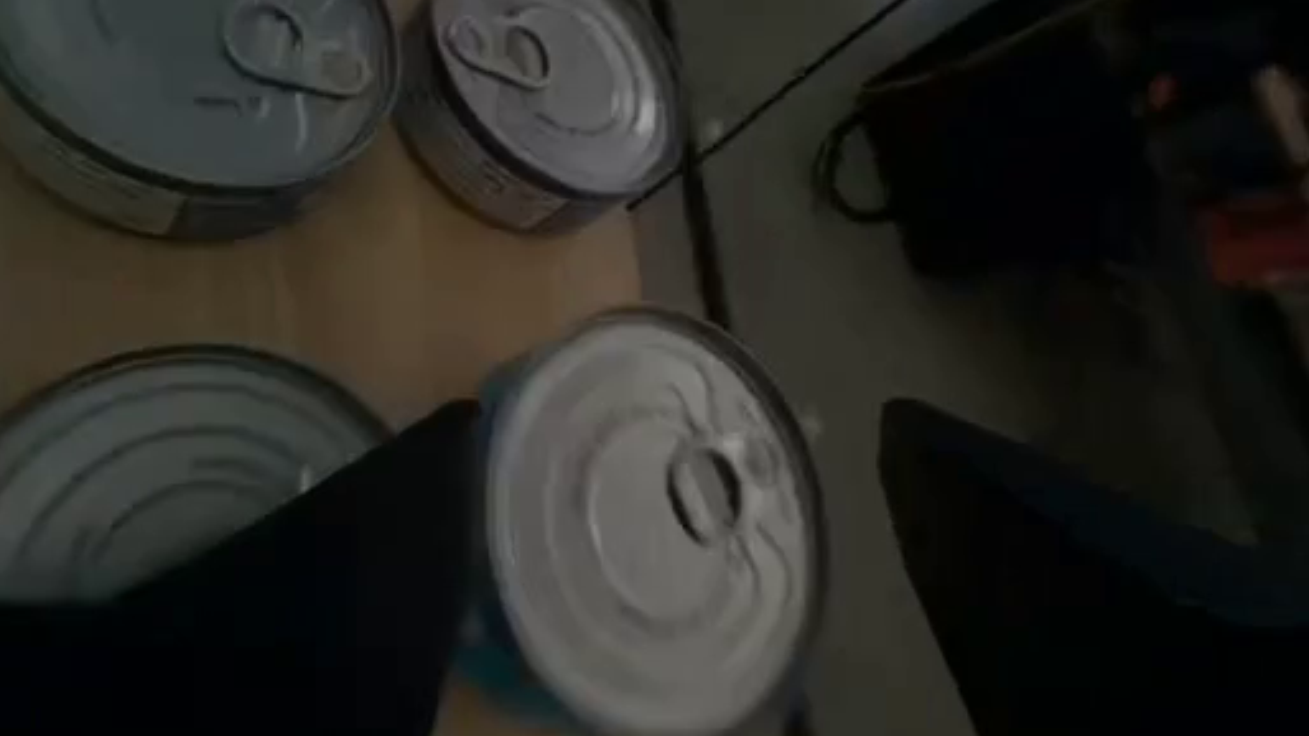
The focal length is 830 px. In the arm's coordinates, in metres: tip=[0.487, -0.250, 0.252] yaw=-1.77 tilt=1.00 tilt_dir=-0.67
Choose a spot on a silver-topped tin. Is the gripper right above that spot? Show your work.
Silver-topped tin: pixel (653, 500)
Where the gripper would land: (502, 506)
Offset right in the picture ≈ 0.034 m
Offset up in the picture ≈ 0.007 m
Picture right, in the arm's axes = (cos(yaw), sin(yaw)) = (cos(-1.77), sin(-1.77)) = (-0.198, -0.980)
Picture up, in the arm's axes = (-sin(yaw), cos(yaw)) = (0.980, -0.198)
Move = offset right · picture right + offset up · picture up = 0.034 · (-0.198, -0.980) + 0.007 · (0.980, -0.198) = (0.000, -0.035) m
Target = tip + move = (0.487, -0.250) + (0.000, -0.035) = (0.487, -0.285) m
Length of the move = √(0.000² + (-0.035)²) = 0.035 m
Lined up (within 0.02 m)? 0.035 ≥ 0.02, so no
